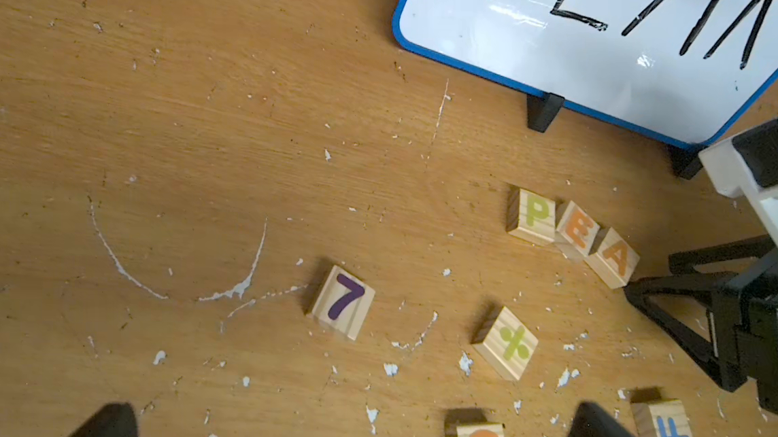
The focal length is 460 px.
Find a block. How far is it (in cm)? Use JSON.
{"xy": [504, 342], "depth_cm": 28.4}
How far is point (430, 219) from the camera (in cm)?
31.4
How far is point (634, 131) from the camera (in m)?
0.413
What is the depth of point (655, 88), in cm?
36.4
